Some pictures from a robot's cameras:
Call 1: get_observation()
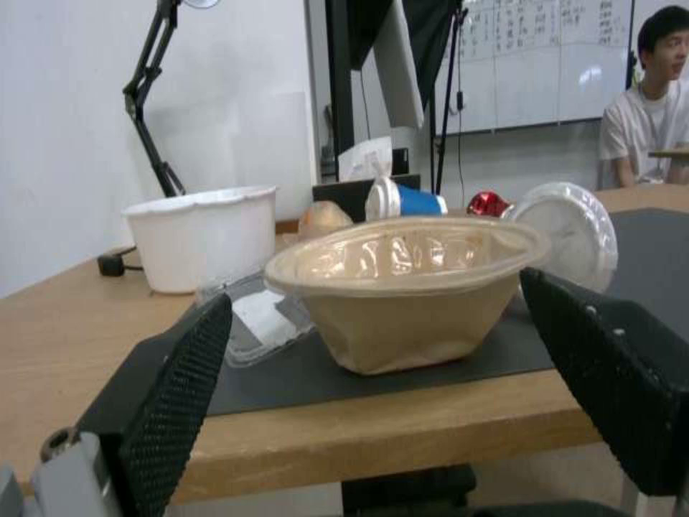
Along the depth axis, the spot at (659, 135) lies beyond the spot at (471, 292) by 152.3 centimetres.
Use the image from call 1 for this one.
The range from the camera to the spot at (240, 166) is 75.9 centimetres.
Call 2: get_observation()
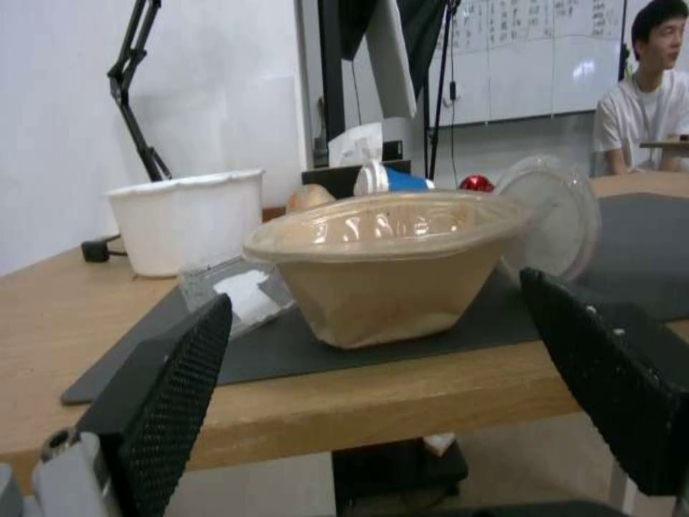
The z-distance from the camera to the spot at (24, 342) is 30.3 centimetres.
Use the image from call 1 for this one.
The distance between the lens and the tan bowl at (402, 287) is 18.5 centimetres.
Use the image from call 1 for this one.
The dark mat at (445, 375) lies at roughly 23.6 centimetres from the camera.
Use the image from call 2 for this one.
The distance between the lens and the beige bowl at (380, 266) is 19.3 centimetres.
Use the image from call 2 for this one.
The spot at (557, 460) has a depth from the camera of 116.2 centimetres.
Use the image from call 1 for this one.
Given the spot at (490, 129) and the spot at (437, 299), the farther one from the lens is the spot at (490, 129).
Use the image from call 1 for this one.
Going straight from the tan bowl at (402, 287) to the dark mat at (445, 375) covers 7.8 centimetres.
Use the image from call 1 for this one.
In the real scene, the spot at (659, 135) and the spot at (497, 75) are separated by 99.7 centimetres, point to point.
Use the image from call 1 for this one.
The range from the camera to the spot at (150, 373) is 7.9 centimetres.
